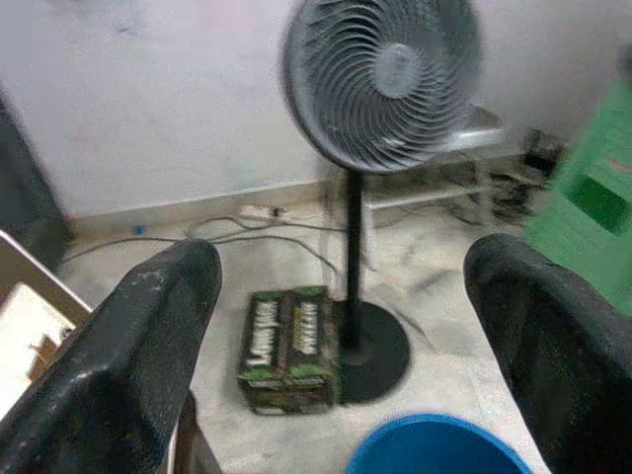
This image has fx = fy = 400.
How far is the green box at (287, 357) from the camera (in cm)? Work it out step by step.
Physical size ~ 25.8 cm
Opposite edges: (286, 290), (289, 412)
Size in the image = sqrt((289 - 286)**2 + (412 - 290)**2) = 122 px
Distance from the camera = focal length * physical size / size in the image = 400 * 25.8 / 122 = 84.6 cm
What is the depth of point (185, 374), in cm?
8.1
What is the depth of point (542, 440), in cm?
7.2
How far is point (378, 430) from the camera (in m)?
0.583
